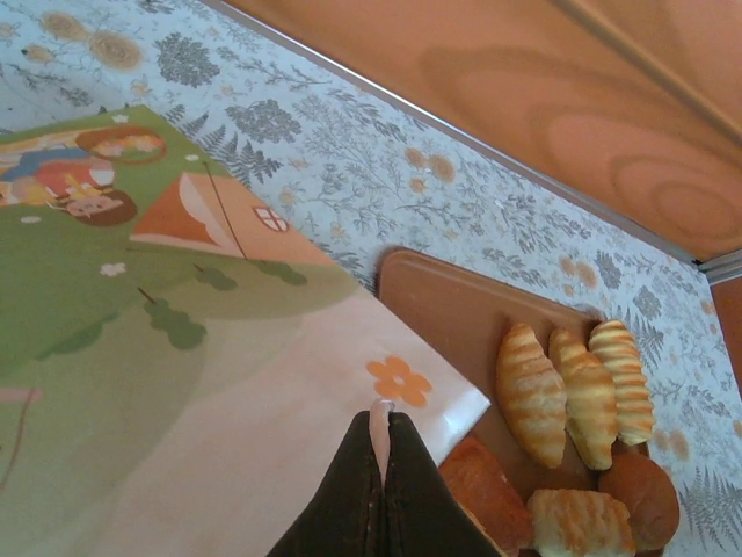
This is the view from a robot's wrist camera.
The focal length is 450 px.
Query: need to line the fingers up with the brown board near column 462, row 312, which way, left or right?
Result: right
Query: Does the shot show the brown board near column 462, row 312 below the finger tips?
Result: no
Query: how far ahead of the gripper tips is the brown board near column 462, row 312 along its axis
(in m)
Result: roughly 0.342 m
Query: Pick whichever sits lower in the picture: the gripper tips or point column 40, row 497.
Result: point column 40, row 497
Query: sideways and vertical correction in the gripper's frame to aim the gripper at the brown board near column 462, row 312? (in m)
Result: 0.090 m to the right, 0.174 m down
